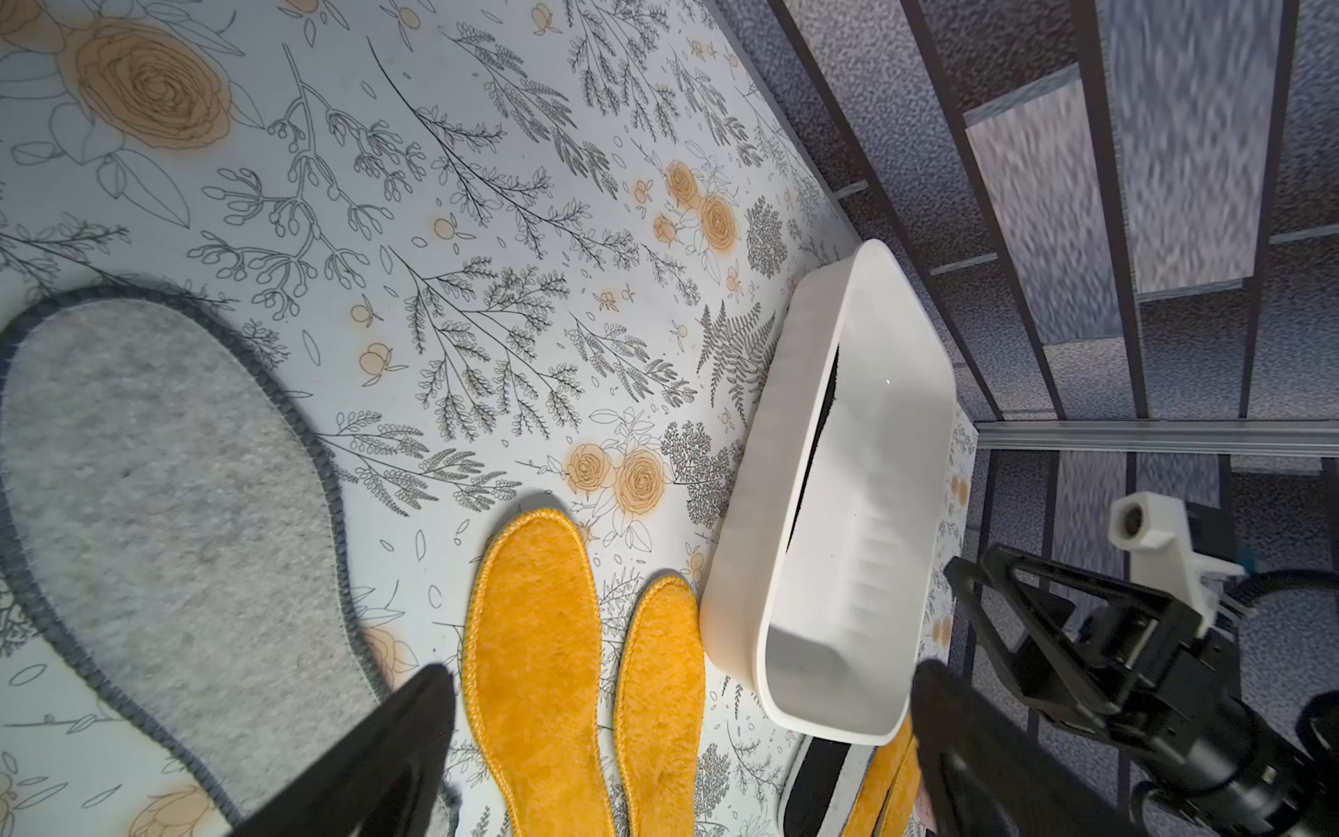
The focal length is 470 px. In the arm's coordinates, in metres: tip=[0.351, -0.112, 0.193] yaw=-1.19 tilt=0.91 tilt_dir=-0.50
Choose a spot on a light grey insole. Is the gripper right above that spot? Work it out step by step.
Light grey insole: pixel (164, 492)
Going straight down, the gripper lands at: (416, 549)
Gap right in the image ≈ -0.080 m
Gap up in the image ≈ 0.031 m
Image right, in the arm's axes = (cos(yaw), sin(yaw)) = (cos(-1.19), sin(-1.19)) = (0.372, -0.928)
Image up, in the arm's axes = (-sin(yaw), cos(yaw)) = (0.928, 0.372)
Move = gap right × image right + gap up × image up = -0.080 × (0.372, -0.928) + 0.031 × (0.928, 0.372) = (-0.001, 0.086) m
Target = tip + move = (0.351, -0.112) + (-0.001, 0.086) = (0.350, -0.026) m
Distance to move = √((-0.001)² + 0.086²) = 0.086 m
Lined up (within 0.02 m)? 0.086 ≥ 0.02, so no
